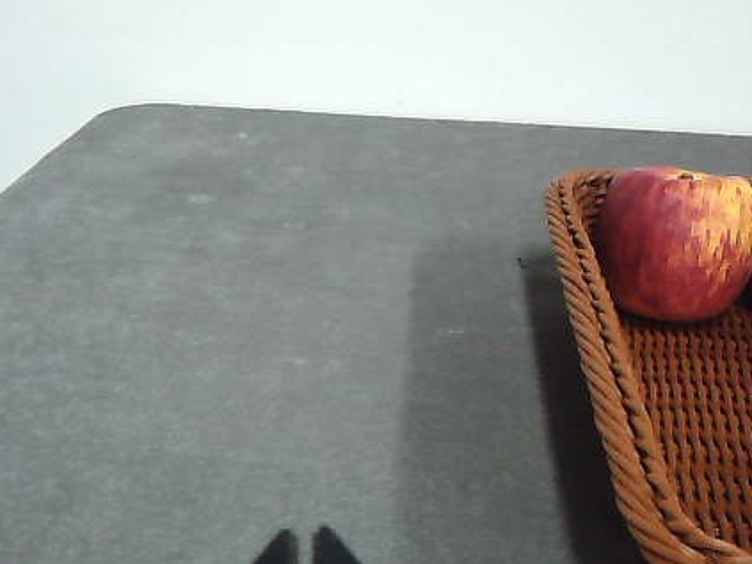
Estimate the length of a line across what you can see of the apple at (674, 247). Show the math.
Real size ≈ 6.8 cm
Endpoints: (663, 320), (687, 170)
Apparent size = √((687 − 663)² + (320 − 170)²) = 152 px
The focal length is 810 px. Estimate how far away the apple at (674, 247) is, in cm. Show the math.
Depth = focal length × real size ÷ apparent size = 810 × 6.8 ÷ 152 = 36.2 cm
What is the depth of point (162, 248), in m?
0.475
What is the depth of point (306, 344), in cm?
39.0
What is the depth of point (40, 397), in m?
0.348
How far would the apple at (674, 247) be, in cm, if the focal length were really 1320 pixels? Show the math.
Depth = focal length × real size ÷ apparent size = 1320 × 6.8 ÷ 152 = 59.1 cm
